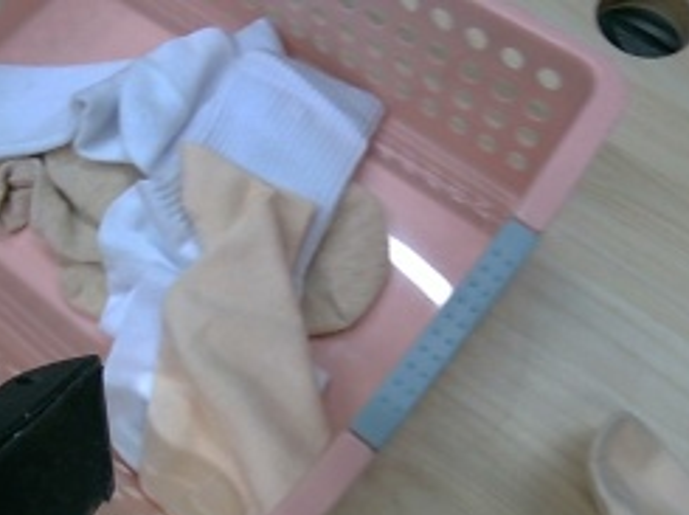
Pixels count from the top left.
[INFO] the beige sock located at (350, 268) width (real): 0.031 metres
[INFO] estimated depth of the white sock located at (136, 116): 0.249 metres
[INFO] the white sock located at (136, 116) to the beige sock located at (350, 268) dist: 0.107 metres
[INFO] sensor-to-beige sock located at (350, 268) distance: 0.256 metres
